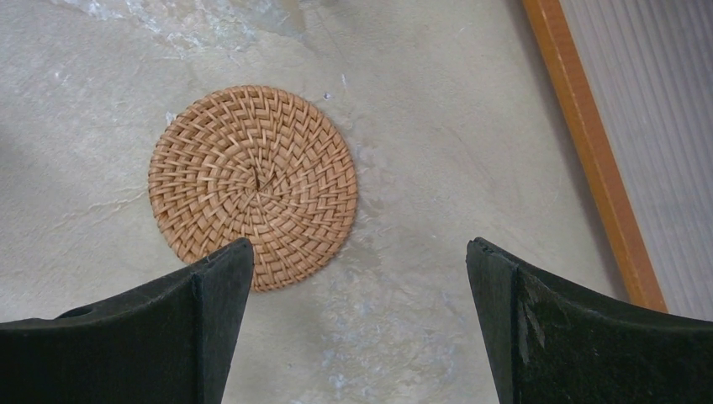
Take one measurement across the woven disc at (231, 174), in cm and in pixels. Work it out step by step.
True size ≈ 9.9 cm
Opposite edges: (157, 144), (352, 224)
Apparent size = √((352 - 157)² + (224 - 144)²) = 211 px
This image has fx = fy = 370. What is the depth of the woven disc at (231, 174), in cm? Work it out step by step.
Depth = focal length × true size / apparent size = 370 × 9.9 / 211 = 17.4 cm
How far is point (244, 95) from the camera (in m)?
0.176
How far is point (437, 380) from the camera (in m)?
0.207
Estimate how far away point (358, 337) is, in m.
0.195
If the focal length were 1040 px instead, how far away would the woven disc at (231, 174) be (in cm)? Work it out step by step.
Depth = focal length × true size / apparent size = 1040 × 9.9 / 211 = 48.8 cm
